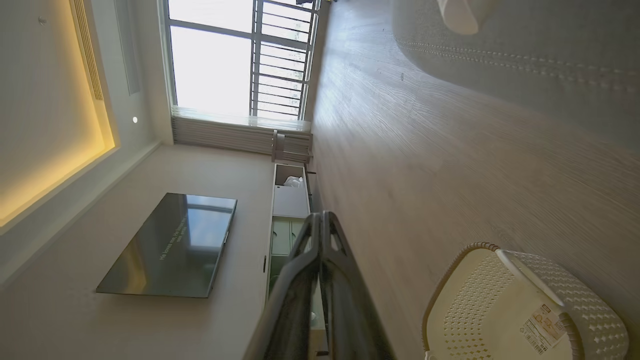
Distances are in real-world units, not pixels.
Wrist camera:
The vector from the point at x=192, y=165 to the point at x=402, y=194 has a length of 9.9 feet.
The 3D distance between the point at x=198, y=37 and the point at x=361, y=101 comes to 9.0 feet.
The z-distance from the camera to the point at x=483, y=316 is 1.6 feet.
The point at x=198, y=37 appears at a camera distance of 10.2 feet.
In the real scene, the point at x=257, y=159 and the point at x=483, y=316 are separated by 11.0 feet, point to point.
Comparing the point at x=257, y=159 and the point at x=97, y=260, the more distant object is the point at x=257, y=159.
